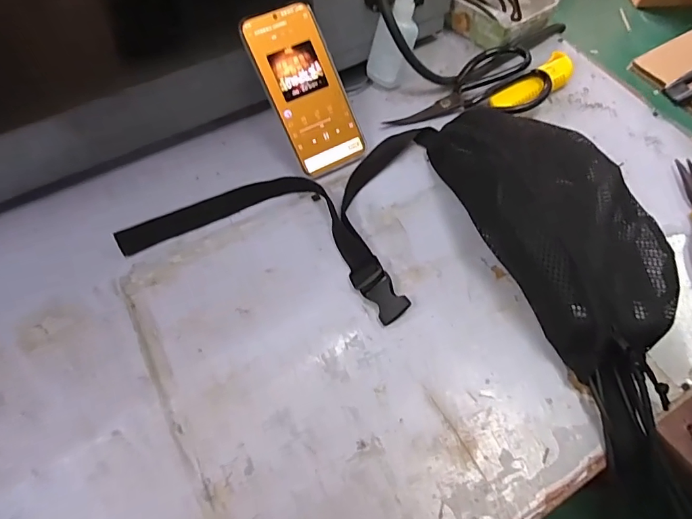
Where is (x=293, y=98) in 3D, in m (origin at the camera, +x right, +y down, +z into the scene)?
(-0.052, -0.161, 0.442)

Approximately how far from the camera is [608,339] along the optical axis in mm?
322

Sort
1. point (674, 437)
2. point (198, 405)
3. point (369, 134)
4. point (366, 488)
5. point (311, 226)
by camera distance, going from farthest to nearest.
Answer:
point (674, 437), point (369, 134), point (311, 226), point (198, 405), point (366, 488)

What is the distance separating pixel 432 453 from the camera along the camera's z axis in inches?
13.41

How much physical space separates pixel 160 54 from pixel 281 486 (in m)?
0.427

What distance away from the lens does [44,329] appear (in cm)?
40.1

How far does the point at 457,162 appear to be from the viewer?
412 mm

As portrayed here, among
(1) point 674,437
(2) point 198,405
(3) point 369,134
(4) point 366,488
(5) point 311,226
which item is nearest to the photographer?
(4) point 366,488

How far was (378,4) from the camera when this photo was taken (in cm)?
46.3

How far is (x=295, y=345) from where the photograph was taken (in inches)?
15.25

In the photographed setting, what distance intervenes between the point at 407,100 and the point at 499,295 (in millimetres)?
258

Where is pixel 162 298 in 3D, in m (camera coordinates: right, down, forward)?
(-0.162, 0.034, 0.409)

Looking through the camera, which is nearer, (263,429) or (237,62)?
(263,429)

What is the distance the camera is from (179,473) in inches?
13.60

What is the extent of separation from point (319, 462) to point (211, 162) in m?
0.320

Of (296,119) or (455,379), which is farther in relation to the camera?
(296,119)

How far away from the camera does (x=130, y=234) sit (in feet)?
1.419

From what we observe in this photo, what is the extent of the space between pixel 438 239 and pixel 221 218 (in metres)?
0.216

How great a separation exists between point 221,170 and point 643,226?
0.414 m

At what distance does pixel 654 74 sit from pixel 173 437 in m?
0.619

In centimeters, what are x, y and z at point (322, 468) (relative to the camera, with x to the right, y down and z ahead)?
(-1.7, 15.4, 34.1)

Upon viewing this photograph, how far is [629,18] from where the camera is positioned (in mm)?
2026

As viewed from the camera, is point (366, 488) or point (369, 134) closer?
point (366, 488)
